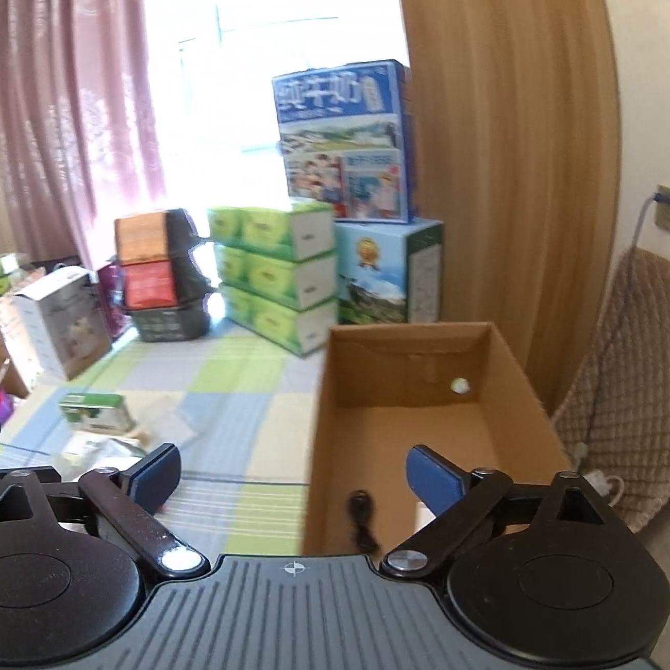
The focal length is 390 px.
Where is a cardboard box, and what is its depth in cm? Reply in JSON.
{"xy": [387, 266], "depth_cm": 59.2}
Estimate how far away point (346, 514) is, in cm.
38.8
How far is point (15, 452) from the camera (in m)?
0.51
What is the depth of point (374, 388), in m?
0.51
